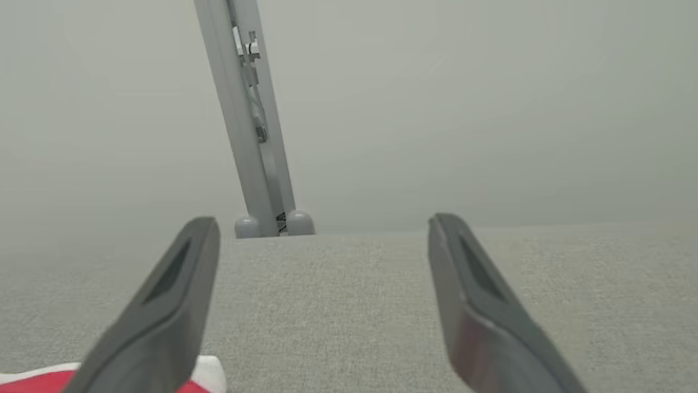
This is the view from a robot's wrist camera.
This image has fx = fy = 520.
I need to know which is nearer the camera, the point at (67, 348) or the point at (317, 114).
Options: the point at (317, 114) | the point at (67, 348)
the point at (67, 348)
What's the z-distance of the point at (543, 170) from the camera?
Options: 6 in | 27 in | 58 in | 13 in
27 in
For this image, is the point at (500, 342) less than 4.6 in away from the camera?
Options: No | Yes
Yes
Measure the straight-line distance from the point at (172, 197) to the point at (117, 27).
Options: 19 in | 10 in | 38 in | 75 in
10 in
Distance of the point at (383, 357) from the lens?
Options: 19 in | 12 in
12 in
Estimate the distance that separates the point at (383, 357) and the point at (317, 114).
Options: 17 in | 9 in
17 in
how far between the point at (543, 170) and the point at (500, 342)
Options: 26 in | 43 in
26 in
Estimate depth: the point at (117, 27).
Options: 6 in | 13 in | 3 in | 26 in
26 in
